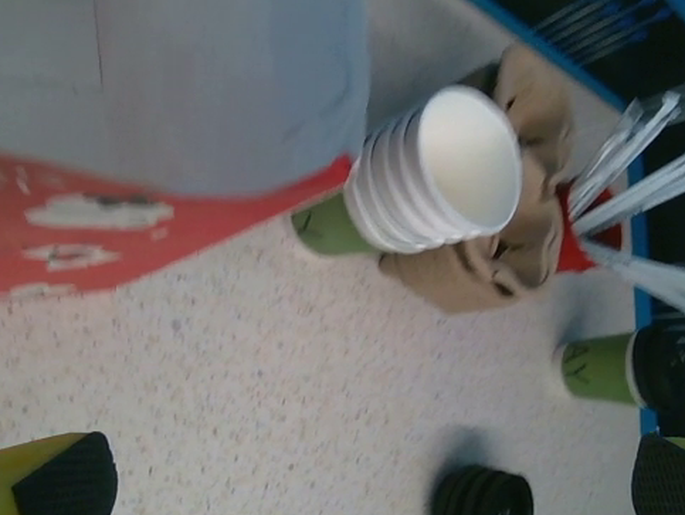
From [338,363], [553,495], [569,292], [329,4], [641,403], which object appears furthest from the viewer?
[569,292]

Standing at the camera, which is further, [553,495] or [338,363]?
[553,495]

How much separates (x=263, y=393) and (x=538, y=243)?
0.800 feet

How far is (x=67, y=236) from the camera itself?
190 millimetres

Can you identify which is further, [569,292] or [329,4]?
[569,292]

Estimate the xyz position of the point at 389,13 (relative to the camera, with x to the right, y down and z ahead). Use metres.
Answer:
(0.048, -0.248, 0.559)

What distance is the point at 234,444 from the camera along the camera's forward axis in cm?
39.1

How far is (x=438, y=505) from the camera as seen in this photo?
47.4cm

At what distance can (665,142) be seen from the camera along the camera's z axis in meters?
0.851

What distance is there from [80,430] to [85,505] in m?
0.283

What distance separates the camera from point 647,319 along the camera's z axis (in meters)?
0.791

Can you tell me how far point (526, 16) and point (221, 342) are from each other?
58.9 cm

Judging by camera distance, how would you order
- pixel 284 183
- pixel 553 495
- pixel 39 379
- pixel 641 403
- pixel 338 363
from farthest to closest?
pixel 553 495
pixel 641 403
pixel 338 363
pixel 39 379
pixel 284 183

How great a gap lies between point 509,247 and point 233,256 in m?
0.221

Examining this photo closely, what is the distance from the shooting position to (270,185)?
5.32 inches

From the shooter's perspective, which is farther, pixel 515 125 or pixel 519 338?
pixel 519 338

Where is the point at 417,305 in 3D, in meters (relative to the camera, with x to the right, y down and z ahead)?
(0.071, 0.045, 0.516)

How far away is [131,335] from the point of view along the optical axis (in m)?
0.362

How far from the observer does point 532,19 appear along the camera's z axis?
71.3 centimetres

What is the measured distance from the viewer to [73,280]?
0.920 ft

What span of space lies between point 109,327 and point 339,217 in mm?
163

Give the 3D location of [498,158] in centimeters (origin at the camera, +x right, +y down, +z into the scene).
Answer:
(10.1, -6.4, 35.2)

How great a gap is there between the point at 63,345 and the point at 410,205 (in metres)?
0.225
